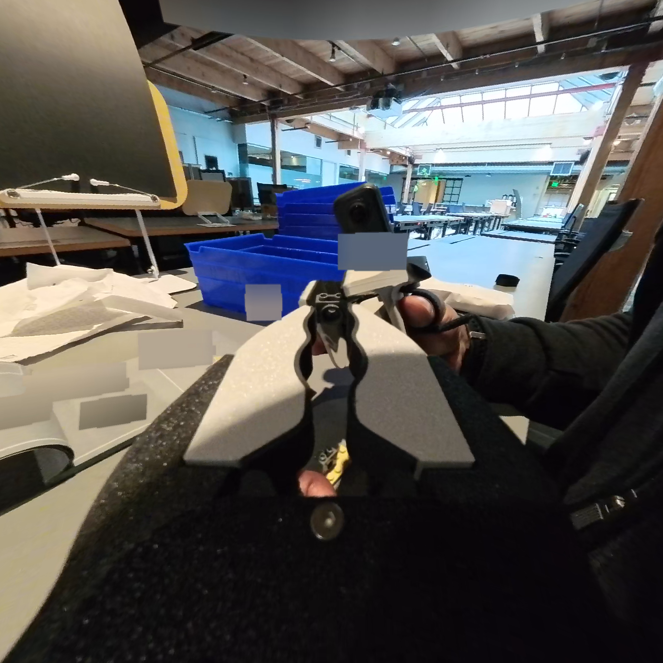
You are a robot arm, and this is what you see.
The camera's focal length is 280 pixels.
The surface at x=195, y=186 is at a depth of 1.8 metres.
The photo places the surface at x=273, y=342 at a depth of 0.1 metres.
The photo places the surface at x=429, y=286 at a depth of 0.5 metres.
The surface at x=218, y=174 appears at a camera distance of 2.5 metres.
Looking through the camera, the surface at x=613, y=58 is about 3.9 metres away.
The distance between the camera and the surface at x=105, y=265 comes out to 1.5 metres.
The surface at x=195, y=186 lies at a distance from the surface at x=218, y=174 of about 0.9 metres.
